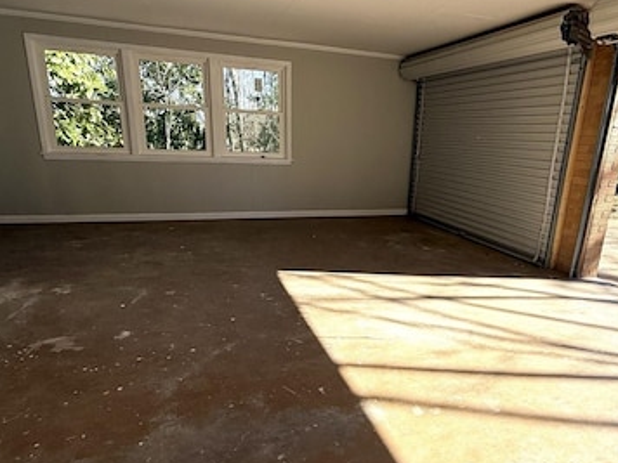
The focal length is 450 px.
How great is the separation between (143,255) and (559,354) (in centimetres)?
409

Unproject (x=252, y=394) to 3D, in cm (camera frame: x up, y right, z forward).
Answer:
(-88, -29, 238)

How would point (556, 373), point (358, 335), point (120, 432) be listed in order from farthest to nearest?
point (358, 335)
point (556, 373)
point (120, 432)

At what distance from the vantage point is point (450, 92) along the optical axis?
657 centimetres

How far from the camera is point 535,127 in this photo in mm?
4813

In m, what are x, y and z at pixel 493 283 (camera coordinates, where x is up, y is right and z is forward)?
(-0.52, 1.81, 4.19)

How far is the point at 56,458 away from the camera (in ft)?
6.40

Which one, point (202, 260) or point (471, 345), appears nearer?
point (471, 345)

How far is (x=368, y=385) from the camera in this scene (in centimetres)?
245

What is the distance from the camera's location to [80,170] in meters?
6.50

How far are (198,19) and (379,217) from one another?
373 cm

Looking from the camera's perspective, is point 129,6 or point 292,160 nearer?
point 129,6

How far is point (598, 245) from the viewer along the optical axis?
14.1 feet

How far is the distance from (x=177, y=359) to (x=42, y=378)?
0.69 metres

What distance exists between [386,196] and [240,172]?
242 centimetres

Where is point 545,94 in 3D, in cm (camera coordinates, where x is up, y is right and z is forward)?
(141, 251, 467)

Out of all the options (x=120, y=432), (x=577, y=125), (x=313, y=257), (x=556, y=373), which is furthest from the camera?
(x=313, y=257)

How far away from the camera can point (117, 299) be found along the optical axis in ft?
12.4

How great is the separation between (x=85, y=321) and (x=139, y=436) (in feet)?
4.96

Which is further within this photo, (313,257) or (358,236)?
(358,236)

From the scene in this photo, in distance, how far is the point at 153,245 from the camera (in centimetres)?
544

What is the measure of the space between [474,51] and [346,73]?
2248 millimetres

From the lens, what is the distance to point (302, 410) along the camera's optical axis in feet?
7.32
